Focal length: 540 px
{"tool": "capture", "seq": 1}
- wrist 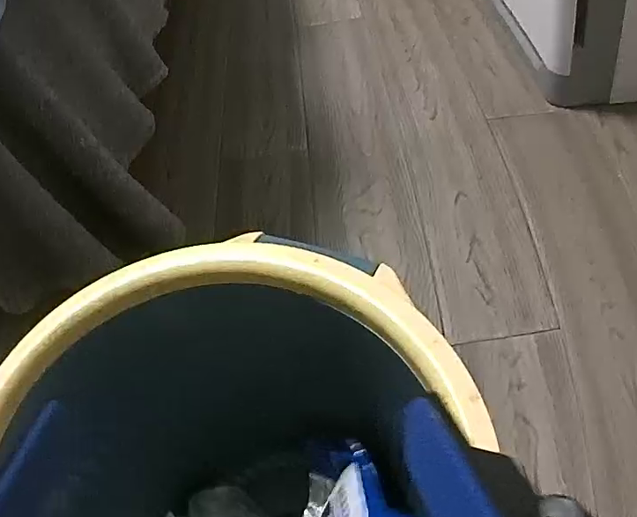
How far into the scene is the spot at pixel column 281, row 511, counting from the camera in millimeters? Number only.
410
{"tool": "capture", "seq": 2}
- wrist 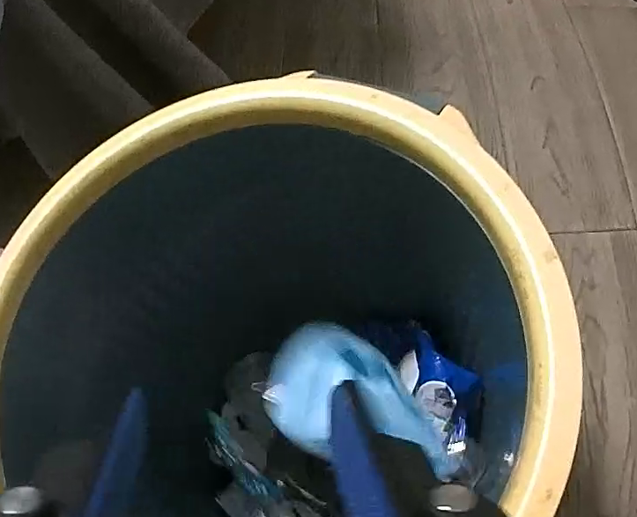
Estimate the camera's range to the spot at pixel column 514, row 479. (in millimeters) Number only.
150
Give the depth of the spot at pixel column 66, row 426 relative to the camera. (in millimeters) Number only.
252
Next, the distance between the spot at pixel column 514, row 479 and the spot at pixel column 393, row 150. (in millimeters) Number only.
135
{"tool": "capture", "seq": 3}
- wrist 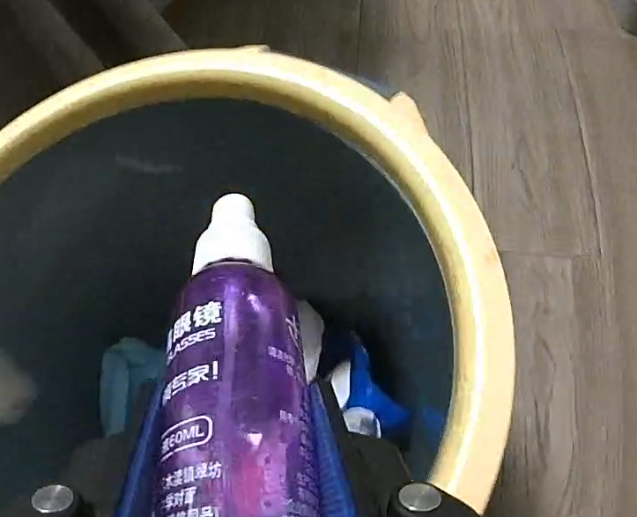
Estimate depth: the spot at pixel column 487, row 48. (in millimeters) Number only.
562
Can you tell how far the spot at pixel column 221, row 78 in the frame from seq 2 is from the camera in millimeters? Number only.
454
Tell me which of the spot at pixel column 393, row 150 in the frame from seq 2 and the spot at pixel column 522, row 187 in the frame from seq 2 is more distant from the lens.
spot at pixel column 522, row 187 in the frame from seq 2
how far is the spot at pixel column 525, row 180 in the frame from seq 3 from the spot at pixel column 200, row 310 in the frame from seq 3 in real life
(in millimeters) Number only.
432
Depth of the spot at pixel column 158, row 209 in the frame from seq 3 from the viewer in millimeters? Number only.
276
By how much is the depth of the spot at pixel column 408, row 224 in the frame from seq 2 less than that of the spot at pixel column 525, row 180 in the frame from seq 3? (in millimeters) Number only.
222
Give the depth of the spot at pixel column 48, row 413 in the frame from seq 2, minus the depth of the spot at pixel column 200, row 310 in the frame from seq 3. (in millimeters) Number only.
127
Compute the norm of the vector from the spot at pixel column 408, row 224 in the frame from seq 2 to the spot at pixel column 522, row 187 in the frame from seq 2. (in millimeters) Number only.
274
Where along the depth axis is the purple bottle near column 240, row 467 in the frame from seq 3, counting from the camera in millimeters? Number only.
88
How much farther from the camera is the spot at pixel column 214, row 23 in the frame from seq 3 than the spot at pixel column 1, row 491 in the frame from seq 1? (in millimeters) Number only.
573
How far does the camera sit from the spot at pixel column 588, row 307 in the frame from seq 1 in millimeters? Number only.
502
